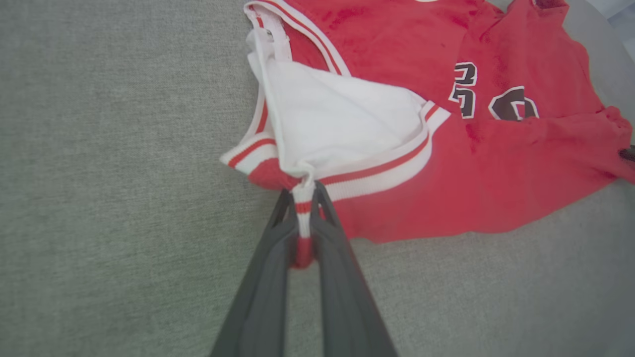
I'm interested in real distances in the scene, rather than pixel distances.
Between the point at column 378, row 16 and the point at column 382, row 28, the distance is 1.3 centimeters.
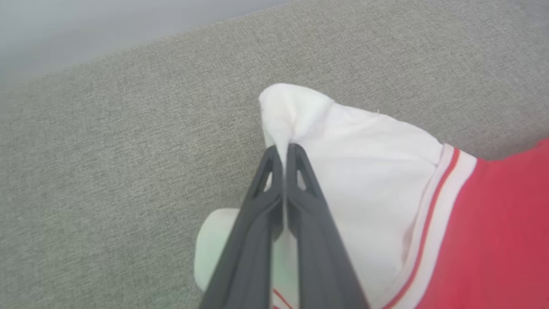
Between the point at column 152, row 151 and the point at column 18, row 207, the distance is 8.6 centimeters.
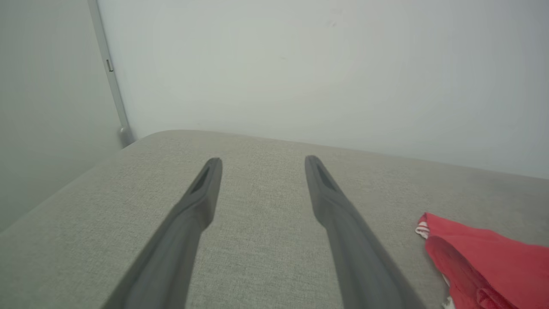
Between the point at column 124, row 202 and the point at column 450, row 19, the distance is 76.2 centimeters.
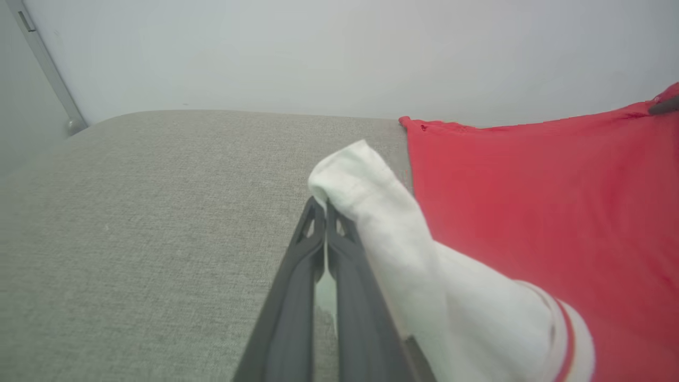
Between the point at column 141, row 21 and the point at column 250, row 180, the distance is 50.1 centimeters.
